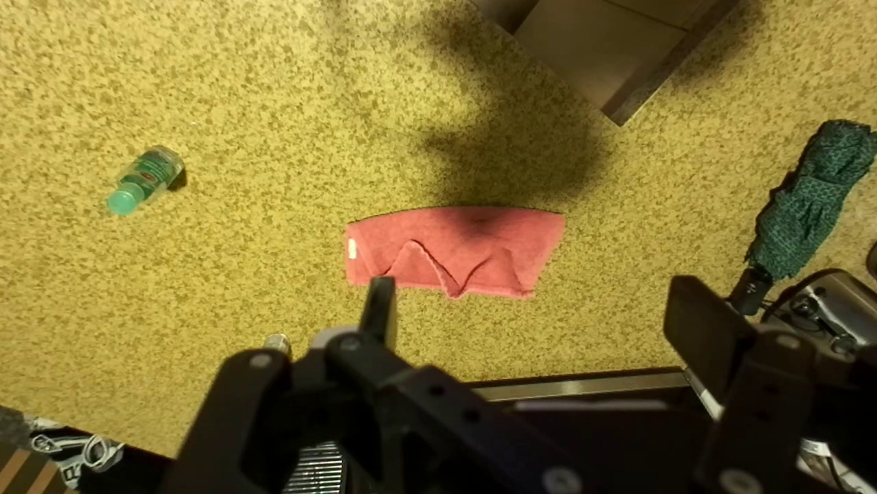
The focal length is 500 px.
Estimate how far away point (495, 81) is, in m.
0.547
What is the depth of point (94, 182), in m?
0.576
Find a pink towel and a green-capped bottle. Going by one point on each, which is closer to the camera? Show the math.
Pink towel: pixel (455, 249), depth ≈ 65.2 cm
Green-capped bottle: pixel (153, 170), depth ≈ 53.0 cm
Comparison: 53.0 < 65.2
Closer: green-capped bottle
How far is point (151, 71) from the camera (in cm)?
52.0
